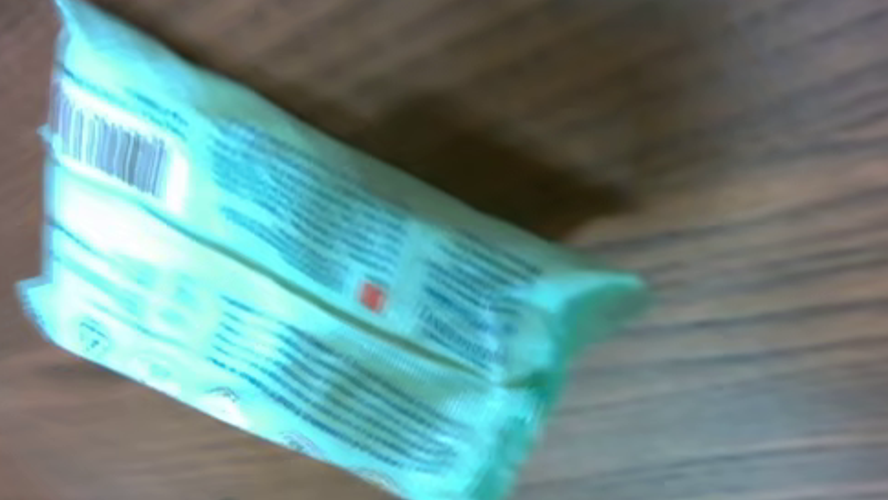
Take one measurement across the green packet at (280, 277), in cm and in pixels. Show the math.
Physical size ≈ 11.7 cm
Edges: (47, 161), (549, 411)
Size in pixels = sqrt((549 - 47)^2 + (411 - 161)^2) = 561 px
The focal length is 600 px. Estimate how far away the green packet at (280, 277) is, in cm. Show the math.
Depth = focal length * physical size / size in pixels = 600 * 11.7 / 561 = 12.5 cm
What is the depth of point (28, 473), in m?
0.20
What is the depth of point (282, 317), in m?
0.12
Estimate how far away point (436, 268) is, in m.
0.11
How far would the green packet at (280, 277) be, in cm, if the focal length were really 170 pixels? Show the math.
Depth = focal length * physical size / size in pixels = 170 * 11.7 / 561 = 3.5 cm
